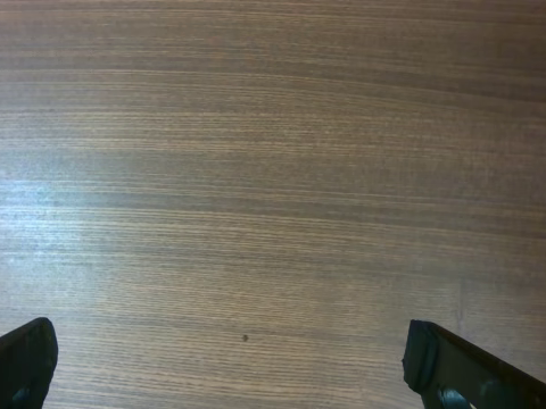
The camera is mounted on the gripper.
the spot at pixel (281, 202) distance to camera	326 millimeters
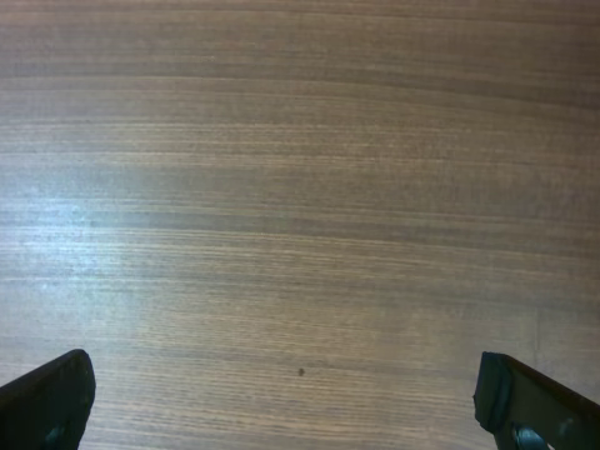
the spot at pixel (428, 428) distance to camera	299 millimeters
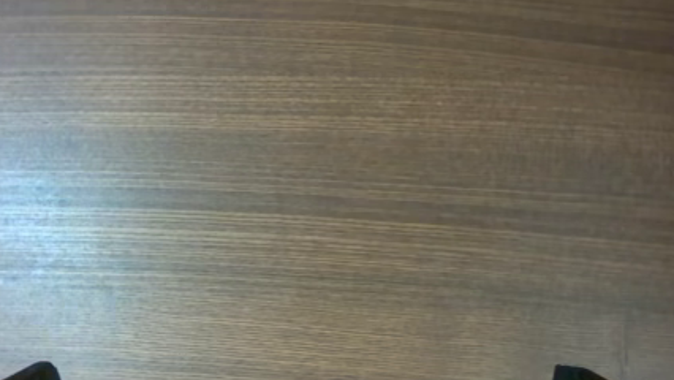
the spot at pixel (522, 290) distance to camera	314 millimeters
